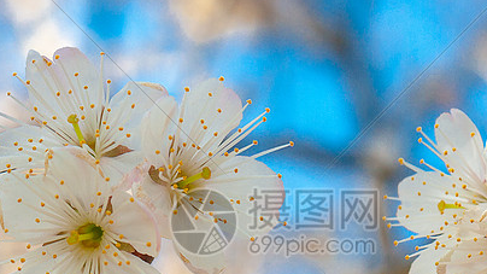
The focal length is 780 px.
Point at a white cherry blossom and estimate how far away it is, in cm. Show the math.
Pixel: (206, 175)
Opposite edges: (194, 88), (218, 272)
Size in pixels = sqrt((218 - 194)**2 + (272 - 88)**2) = 186 px
True size ~ 2.3 cm
Distance = focal length * true size / size in pixels = 780 * 2.3 / 186 = 9.6 cm
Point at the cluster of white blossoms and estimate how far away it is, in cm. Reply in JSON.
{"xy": [118, 191], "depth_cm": 8.4}
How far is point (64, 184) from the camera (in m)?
0.087
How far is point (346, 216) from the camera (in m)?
0.157
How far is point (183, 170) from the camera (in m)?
0.097
